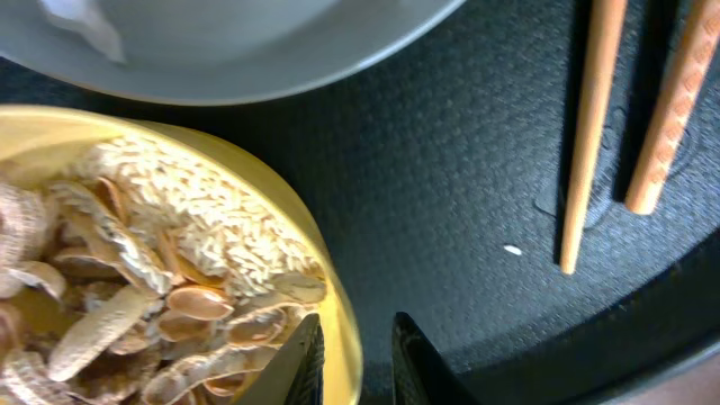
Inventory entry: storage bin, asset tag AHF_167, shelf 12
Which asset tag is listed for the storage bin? AHF_167
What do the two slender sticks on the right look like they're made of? They look like they could be wood, though copper-coloured metal is also possible.
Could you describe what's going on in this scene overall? A yellowish bowl holds a mix of pale rice-like grains and tan and brown pieces that look like shells or husks. A grey container sits partly in view above it, and two slim brownish sticks lie off to the right. Two black gripper tips poke in at the bottom.
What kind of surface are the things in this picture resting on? They are on a dark, nearly black surface covered with small pale speckles.
how far away is pixel (129, 137) from the camera in this shot
Round it. Spell it out. Four inches
Need depth of the point @ (147, 326) from the camera. Round it. Spell it out. Five inches
Depth reading at pixel (424, 236)? Round it. Spell it out. Five inches
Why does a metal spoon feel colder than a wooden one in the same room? Metal conducts heat away from your hand faster than wood does, so it feels colder even at the same temperature.
